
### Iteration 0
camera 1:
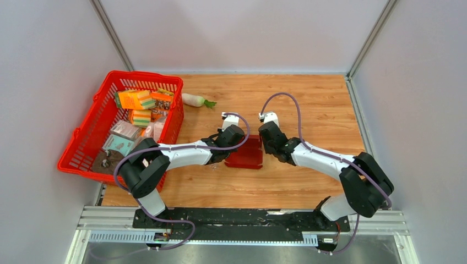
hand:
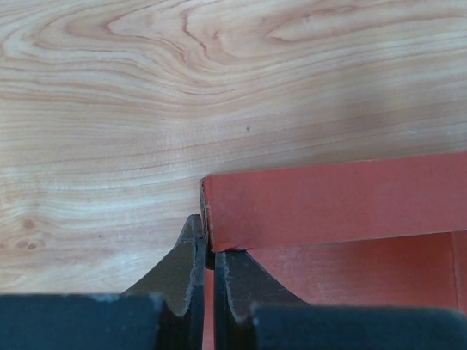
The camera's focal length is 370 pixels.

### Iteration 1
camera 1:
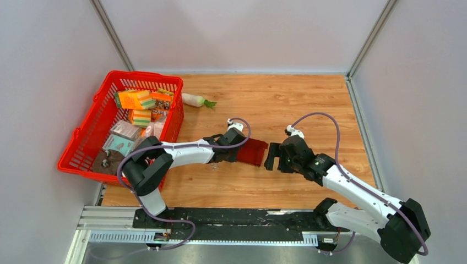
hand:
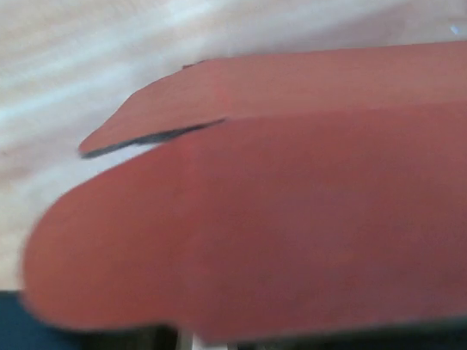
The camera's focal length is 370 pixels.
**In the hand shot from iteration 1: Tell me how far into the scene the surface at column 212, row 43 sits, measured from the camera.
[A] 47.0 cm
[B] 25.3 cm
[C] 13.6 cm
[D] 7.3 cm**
C

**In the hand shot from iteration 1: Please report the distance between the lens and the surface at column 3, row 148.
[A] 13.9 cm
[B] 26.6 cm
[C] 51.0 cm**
A

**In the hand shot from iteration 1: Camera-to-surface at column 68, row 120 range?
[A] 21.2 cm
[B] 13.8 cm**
B

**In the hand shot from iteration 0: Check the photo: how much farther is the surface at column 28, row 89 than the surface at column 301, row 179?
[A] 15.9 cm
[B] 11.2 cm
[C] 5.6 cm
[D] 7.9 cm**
D

